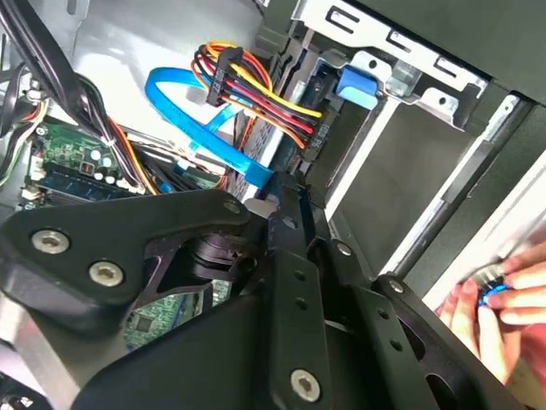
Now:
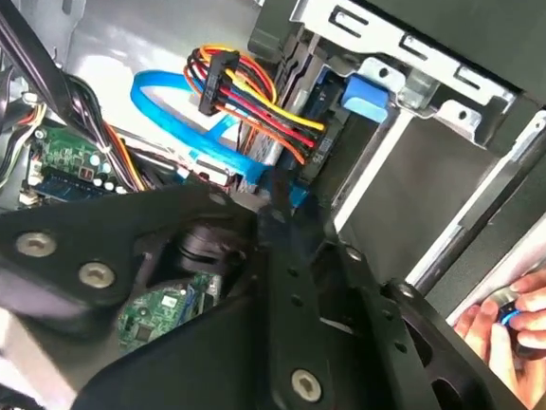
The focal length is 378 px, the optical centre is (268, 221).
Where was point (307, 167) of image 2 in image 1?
[307, 151]
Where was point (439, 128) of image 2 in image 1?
[421, 113]
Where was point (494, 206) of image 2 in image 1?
[471, 181]
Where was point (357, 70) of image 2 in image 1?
[350, 62]
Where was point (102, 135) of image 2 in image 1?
[107, 129]
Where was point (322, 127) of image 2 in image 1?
[320, 115]
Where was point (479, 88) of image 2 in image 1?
[455, 76]
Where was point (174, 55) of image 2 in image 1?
[173, 52]
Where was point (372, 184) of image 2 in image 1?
[360, 171]
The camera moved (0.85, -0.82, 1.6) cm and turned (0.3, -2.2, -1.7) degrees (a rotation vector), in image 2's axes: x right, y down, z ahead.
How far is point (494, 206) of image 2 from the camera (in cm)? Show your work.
Match in image 1: (471, 181)
Lens distortion: small
Without the rotation = (471, 181) rotated by (-0.3, 2.2, 1.7) degrees = (491, 189)
Parallax in y = 189 − 206 = -17 px
Pixels from centre = 189 − 221 = -32 px
Depth = (focal length × move down − pixels from centre × move ahead) / parallax = (378 × (-0.82) − (-32) × 1.6) / (-17) = (-309.96 − (-51.2)) / (-17) = -258.76 / (-17) = 15.2 cm
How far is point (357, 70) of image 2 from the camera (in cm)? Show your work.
Match in image 1: (350, 62)
Lens distortion: small
Without the rotation = (350, 62) rotated by (-0.3, 2.2, 1.7) degrees = (370, 66)
Parallax in x = 370 − 357 = 13 px
Pixels from centre = 370 − 268 = 102 px
Depth = (focal length × move right − pixels from centre × move ahead) / parallax = (378 × 0.85 − 102 × 1.6) / 13 = (321.3 − 163.2) / 13 = 158.1 / 13 = 12.2 cm
